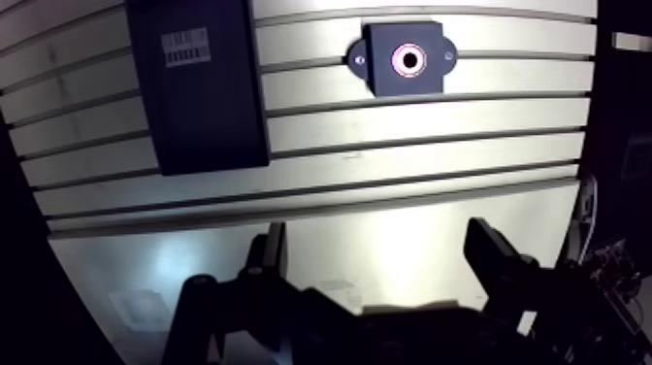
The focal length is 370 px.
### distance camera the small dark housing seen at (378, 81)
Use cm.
35.9 cm

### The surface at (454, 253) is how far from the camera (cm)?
48.9 cm

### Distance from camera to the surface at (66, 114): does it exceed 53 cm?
no

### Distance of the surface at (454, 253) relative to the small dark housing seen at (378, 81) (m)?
0.273 m

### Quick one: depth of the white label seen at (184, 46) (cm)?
35.1 cm

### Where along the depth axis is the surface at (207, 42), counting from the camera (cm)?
35.1 cm

